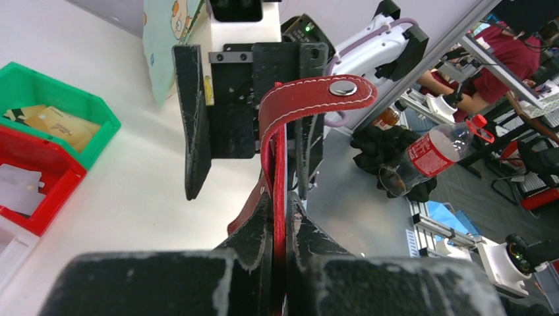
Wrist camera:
depth of the spot at column 80, row 139
a) 93.7 centimeters
b) 51.4 centimeters

b

For this image, is the spot at column 13, row 118 less than 30 centimeters away from the camera?
a) Yes
b) No

b

Is the spot at column 139, row 189 located more distant from the camera compared to the spot at column 282, row 216?
a) Yes
b) No

a

distance camera the spot at column 120, row 216
a) 85.6 centimeters
b) 150.4 centimeters
c) 48.7 centimeters

c

Based on this photo, what's the distance between the spot at column 120, row 216 and the spot at column 139, row 189?
a) 6.1 centimeters
b) 3.3 centimeters

a

